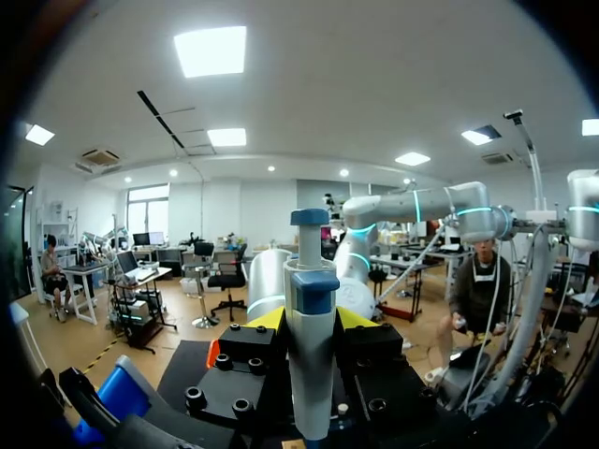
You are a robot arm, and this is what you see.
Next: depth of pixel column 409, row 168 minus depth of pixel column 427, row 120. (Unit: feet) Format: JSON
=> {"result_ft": 8.0}
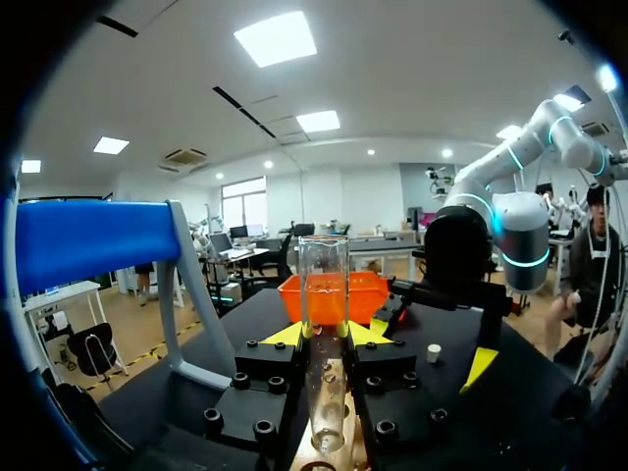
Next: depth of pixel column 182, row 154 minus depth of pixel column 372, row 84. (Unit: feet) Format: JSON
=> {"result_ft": 3.7}
